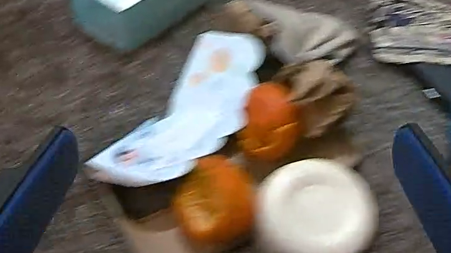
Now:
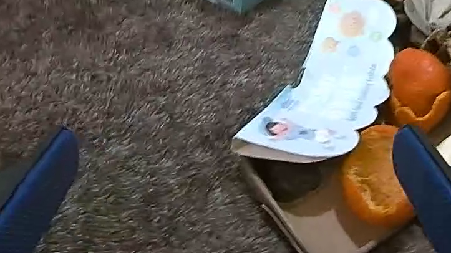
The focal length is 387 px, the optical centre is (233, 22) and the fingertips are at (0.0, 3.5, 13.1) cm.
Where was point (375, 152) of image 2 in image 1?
[207, 179]
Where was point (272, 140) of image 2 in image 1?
[118, 166]
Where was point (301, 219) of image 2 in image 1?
[147, 233]
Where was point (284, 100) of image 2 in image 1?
[145, 131]
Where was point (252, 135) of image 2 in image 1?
[102, 161]
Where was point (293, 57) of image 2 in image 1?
[167, 91]
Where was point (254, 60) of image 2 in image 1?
[132, 94]
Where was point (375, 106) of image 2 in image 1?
[224, 136]
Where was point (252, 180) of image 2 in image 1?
[108, 198]
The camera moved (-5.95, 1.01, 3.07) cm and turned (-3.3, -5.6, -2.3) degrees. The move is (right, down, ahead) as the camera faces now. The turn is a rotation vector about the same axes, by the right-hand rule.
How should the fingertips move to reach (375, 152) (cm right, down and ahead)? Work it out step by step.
In image 1: (207, 179)
Lens distortion: too large to triangulate
Estimated depth ~ 15.0 cm
Right of the camera ~ 6.1 cm
Down from the camera ~ 5.6 cm
From the fingertips = (right, down, depth) - fingertips = (6.1, 5.6, 15.0) - (0.0, 3.5, 13.1) = (6.1, 2.1, 1.9) cm
Between the fingers? no
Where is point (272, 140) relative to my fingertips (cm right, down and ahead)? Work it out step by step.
In image 1: (118, 166)
Lens distortion: too large to triangulate
Estimated depth ~ 15.9 cm
Right of the camera ~ 1.7 cm
Down from the camera ~ 5.0 cm
From the fingertips = (right, down, depth) - fingertips = (1.7, 5.0, 15.9) - (0.0, 3.5, 13.1) = (1.7, 1.5, 2.8) cm
Between the fingers? no
